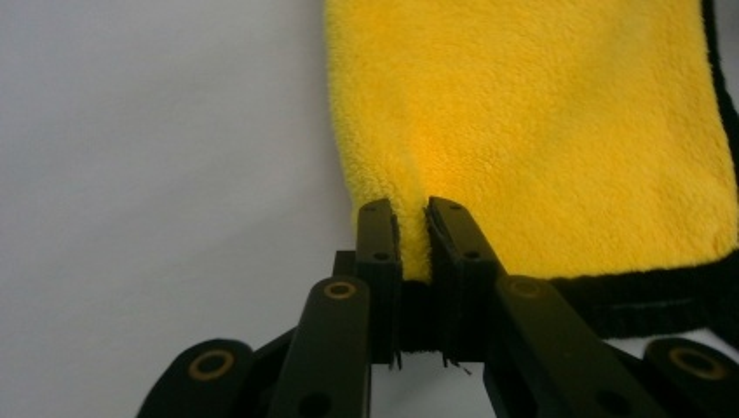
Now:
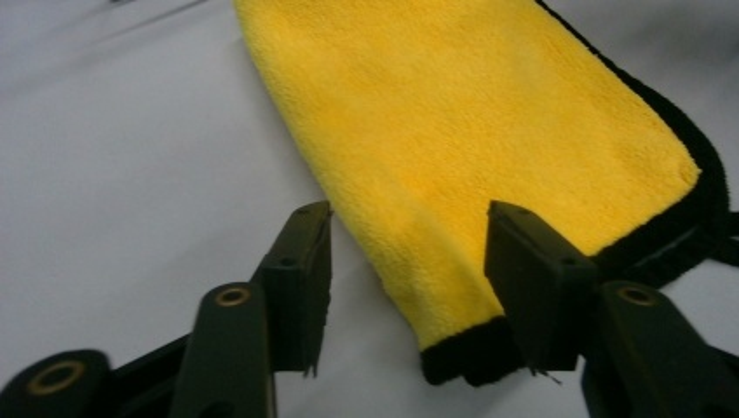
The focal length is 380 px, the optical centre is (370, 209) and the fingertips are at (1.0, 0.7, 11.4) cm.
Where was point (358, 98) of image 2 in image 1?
[413, 2]
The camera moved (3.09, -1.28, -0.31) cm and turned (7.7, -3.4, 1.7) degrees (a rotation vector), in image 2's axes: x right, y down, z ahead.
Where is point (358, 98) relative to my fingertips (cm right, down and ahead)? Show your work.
Match in image 1: (413, 2)
Lens distortion: small
Without the rotation = (413, 2) rotated by (-7.7, 3.4, -1.7) degrees = (428, 61)
Disparity in x = 428 − 358 = 70 px
Pixels from centre = 428 − 370 = 58 px
Depth = (focal length × move right − pixels from centre × move ahead) / disparity = (380 × 3.09 − 58 × (-0.31)) / 70 = (1174.2 − (-17.98)) / 70 = 1192.18 / 70 = 17.0 cm
Right of the camera = (x − centre x) × depth / focal length = (358 − 370) × 17.0 / 380 = -0.5 cm
Down from the camera = (y − centre y) × depth / focal length = (98 − 209) × 17.0 / 380 = -5.0 cm
From the fingertips = (right, down, depth) − fingertips = (-0.5, -5.0, 17.0) − (1.0, 0.7, 11.4) = (-1.5, -5.7, 5.6) cm
Would the fingertips close on that exact spot? no
